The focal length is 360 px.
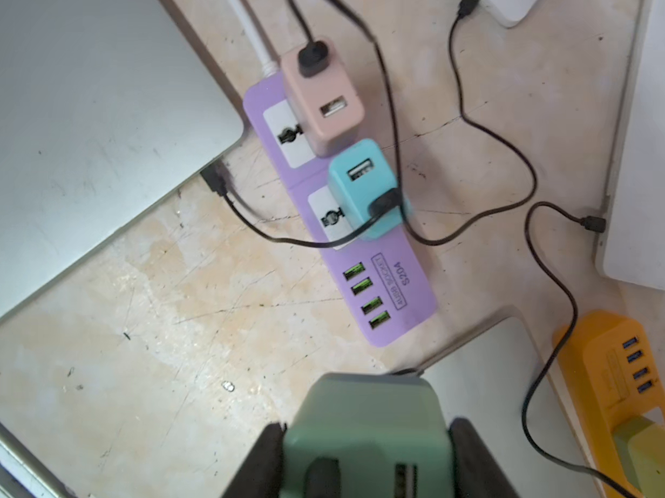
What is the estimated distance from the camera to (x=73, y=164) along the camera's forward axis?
0.720 feet

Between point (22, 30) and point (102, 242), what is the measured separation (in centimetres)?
11.6

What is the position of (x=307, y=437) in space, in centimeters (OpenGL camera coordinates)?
(-0.5, -3.9, -8.1)

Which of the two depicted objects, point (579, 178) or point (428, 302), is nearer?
point (428, 302)

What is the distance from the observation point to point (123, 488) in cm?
23.6

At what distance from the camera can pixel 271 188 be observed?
237 millimetres

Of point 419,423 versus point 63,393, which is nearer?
point 419,423

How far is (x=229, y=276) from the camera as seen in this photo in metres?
0.237

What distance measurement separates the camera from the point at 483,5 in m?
0.238

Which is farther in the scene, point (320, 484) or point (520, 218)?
point (520, 218)

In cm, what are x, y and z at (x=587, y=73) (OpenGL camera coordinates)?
(18.7, 12.0, -25.0)

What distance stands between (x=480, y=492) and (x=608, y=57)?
1.024 feet

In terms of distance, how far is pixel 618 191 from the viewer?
24.3cm

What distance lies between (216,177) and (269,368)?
118 millimetres

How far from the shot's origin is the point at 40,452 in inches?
9.11

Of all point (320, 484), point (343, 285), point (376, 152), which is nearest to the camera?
point (320, 484)

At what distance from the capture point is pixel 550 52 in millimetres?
248

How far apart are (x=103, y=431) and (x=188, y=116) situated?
186mm

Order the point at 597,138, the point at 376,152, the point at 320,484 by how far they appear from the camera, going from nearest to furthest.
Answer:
the point at 320,484
the point at 376,152
the point at 597,138

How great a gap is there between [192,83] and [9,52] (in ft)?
0.319

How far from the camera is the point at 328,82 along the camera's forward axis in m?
0.163

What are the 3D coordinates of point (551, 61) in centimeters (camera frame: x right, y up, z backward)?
(15.9, 12.6, -24.8)

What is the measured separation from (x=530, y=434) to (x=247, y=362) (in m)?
0.200
